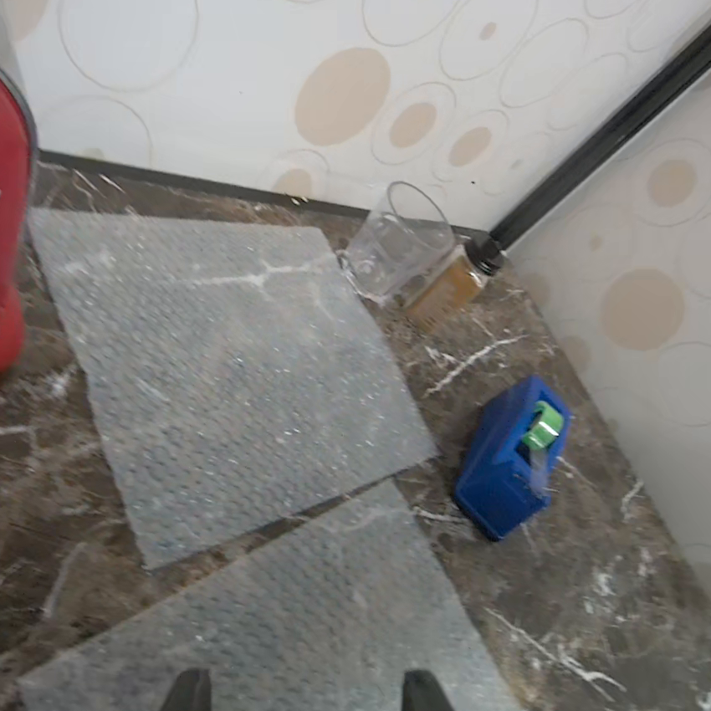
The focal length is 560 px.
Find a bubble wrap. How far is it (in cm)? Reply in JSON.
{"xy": [246, 384], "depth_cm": 44.0}
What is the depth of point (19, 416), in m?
0.330
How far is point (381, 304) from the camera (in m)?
0.597
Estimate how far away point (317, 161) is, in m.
0.623
